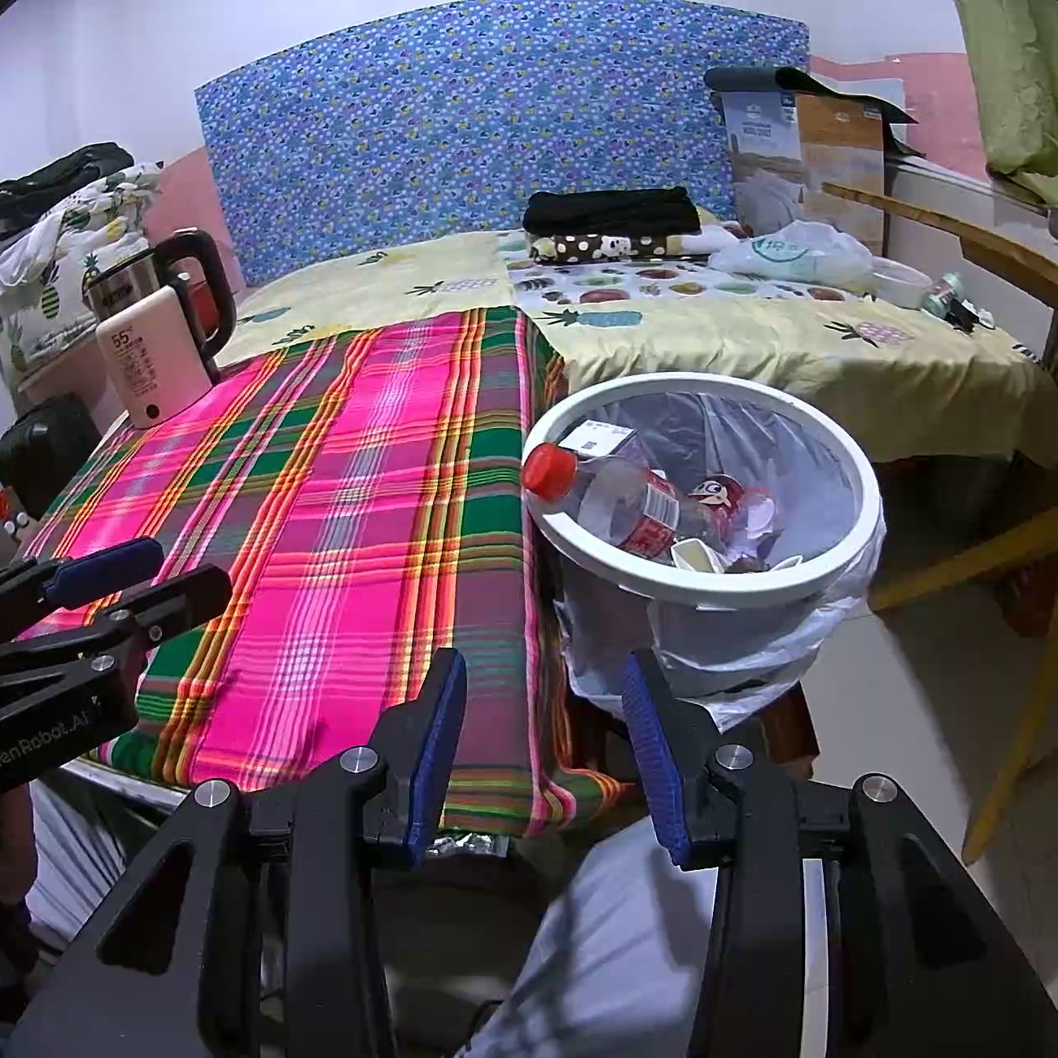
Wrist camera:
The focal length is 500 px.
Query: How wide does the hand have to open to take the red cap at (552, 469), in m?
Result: 0.028 m
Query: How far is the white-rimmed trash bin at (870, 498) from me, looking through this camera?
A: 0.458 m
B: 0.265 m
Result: B
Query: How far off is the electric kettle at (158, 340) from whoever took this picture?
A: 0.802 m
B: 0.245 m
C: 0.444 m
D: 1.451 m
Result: C
